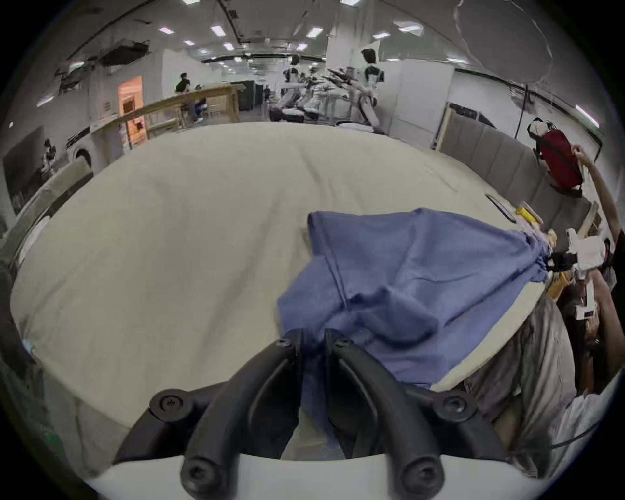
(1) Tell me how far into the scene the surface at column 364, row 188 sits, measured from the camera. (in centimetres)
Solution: 29.1 centimetres or so.
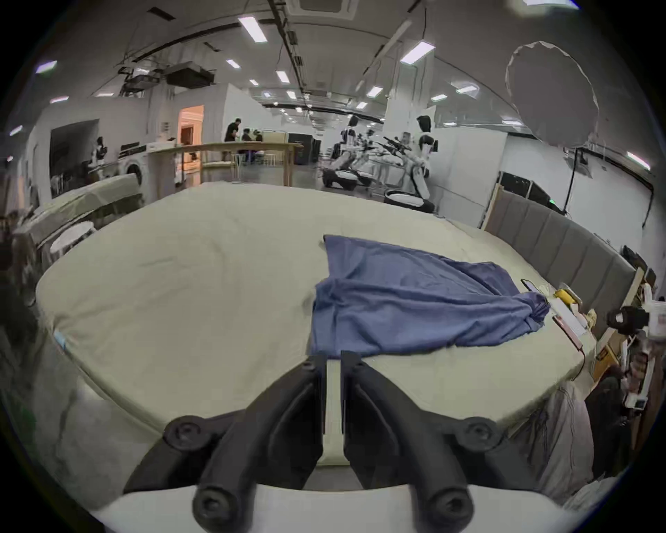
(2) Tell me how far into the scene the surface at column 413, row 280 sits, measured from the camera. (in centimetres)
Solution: 39.3 centimetres or so.
